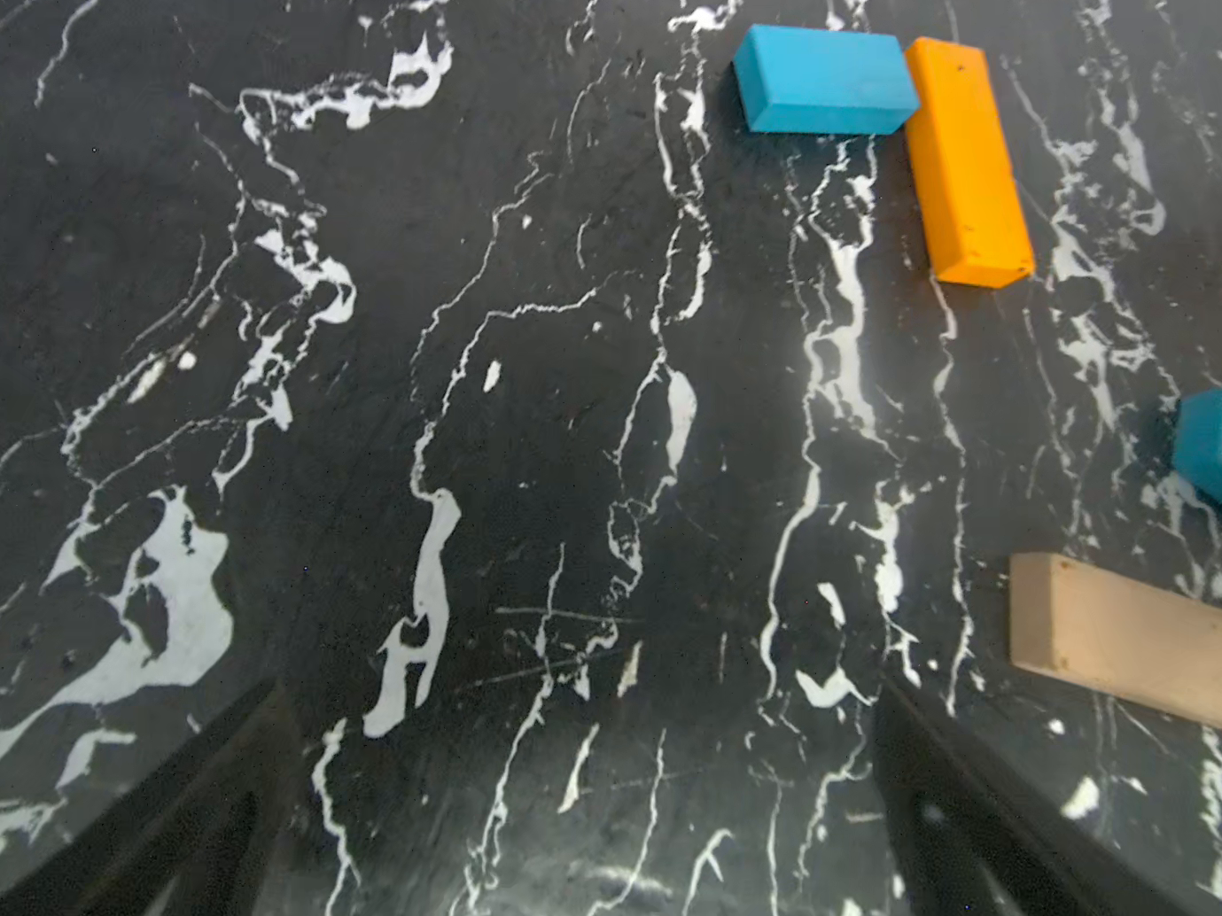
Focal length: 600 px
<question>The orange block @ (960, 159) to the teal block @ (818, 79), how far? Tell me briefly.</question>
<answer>Measured in 3D, the distance from the orange block @ (960, 159) to the teal block @ (818, 79) is 57 mm.</answer>
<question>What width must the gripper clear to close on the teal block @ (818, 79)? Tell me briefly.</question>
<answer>The width of the teal block @ (818, 79) is 33 mm.</answer>
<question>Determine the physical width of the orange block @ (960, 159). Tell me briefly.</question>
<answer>From the image, the width of the orange block @ (960, 159) is estimated at 32 mm.</answer>
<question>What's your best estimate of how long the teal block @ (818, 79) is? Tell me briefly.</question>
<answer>From one end to the other, the teal block @ (818, 79) is roughly 64 mm.</answer>
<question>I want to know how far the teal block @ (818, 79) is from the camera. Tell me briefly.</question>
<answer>The teal block @ (818, 79) appears at a camera distance of 201 mm.</answer>
